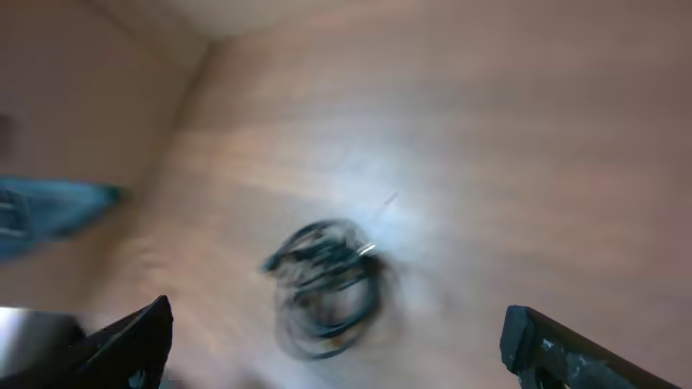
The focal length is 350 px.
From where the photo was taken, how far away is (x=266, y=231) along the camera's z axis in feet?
1.859

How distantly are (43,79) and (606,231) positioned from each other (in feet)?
3.357

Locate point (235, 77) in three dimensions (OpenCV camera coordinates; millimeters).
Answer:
(-250, -271, 814)

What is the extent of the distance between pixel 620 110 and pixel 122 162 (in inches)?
38.83

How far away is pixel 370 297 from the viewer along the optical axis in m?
0.419

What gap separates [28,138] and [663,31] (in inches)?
42.02

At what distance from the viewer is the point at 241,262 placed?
1.894 ft

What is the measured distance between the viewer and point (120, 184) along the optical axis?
88.2cm

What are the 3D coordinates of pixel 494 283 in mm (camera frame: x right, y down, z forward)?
(151, 89, 347)

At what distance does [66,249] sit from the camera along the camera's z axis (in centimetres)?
82.1

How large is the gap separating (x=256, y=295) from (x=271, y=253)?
0.218ft

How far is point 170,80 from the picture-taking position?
0.925 metres

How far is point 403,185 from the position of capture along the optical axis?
0.447m

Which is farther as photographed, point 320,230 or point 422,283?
point 320,230

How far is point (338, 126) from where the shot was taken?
1.813 ft

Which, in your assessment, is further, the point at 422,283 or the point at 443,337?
the point at 422,283

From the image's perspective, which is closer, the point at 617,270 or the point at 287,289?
the point at 617,270
